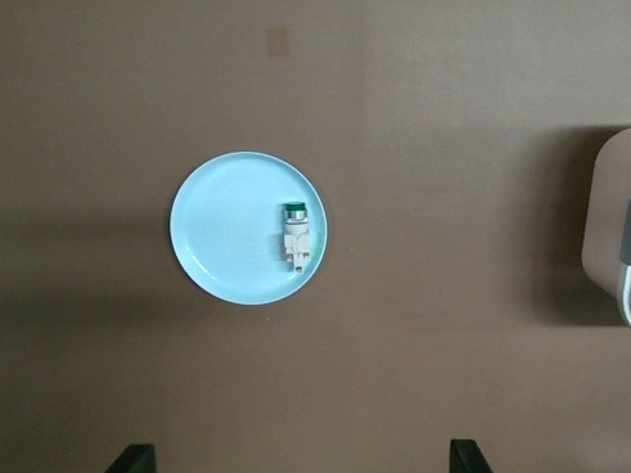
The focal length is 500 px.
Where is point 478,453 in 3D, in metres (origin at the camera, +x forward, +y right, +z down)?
(0.132, 0.045, 0.060)

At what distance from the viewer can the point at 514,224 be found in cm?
61.0

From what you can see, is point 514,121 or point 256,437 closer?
point 514,121

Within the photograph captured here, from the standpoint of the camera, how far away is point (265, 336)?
641mm

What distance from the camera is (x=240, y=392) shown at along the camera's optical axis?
2.159ft

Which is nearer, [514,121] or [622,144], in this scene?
[622,144]

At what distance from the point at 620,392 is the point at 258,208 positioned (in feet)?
1.816

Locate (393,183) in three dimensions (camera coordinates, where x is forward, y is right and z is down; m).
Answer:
(0.600, 0.095, -0.064)

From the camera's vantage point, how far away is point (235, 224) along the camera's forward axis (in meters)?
0.607

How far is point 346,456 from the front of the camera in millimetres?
680

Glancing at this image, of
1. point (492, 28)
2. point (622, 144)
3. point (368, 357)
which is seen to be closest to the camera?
point (622, 144)

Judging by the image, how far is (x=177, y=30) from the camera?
1.852 ft

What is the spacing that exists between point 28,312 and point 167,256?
194mm

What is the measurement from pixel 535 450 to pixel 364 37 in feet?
1.961

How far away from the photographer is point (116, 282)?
625 millimetres

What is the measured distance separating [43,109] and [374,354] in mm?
492

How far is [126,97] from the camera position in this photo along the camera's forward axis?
580 mm

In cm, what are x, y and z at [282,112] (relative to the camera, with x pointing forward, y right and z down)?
(58.3, -3.8, -14.2)

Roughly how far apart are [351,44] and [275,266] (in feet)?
0.893

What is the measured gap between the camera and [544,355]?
0.647m

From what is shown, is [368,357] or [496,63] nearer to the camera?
[496,63]

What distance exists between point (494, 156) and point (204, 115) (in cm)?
34.3

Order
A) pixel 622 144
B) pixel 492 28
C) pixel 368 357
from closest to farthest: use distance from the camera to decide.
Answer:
1. pixel 622 144
2. pixel 492 28
3. pixel 368 357
